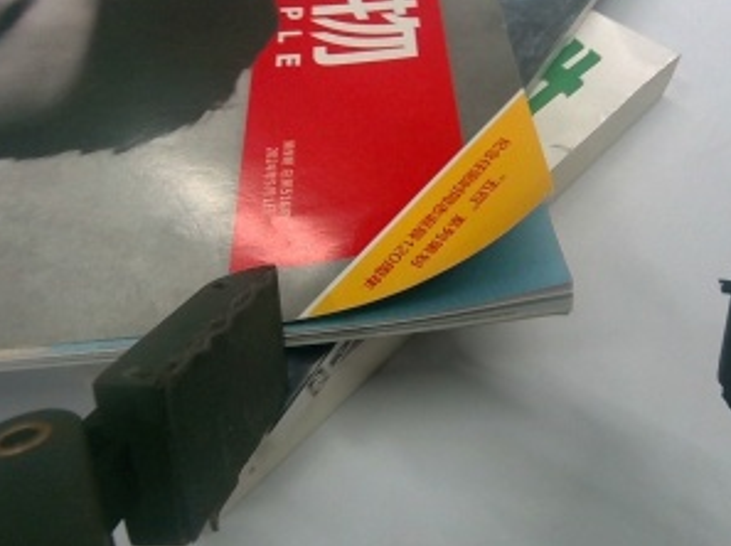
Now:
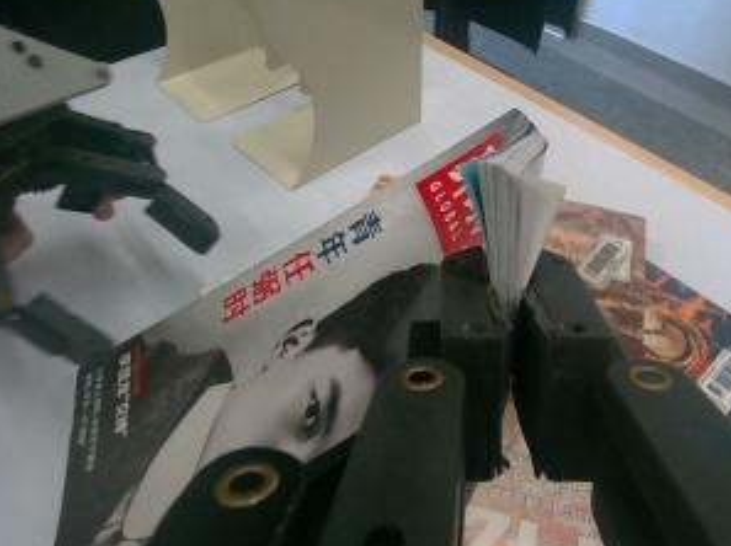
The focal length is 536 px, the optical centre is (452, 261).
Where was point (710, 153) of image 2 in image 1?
out of view
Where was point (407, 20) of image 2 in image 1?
out of view
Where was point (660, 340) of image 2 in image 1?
out of view
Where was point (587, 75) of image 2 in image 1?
out of view
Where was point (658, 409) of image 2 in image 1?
on the gripper
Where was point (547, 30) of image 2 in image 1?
out of view
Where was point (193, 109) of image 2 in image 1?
out of view
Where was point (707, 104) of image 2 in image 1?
out of view
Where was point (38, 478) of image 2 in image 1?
out of view
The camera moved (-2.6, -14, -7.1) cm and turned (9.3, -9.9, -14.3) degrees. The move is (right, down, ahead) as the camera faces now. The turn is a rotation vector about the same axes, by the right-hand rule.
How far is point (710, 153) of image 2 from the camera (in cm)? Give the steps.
In image 1: out of view, so can't triangulate
Depth ≈ 153.8 cm
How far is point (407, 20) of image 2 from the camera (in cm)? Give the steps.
In image 1: out of view, so can't triangulate
Depth ≈ 38.9 cm
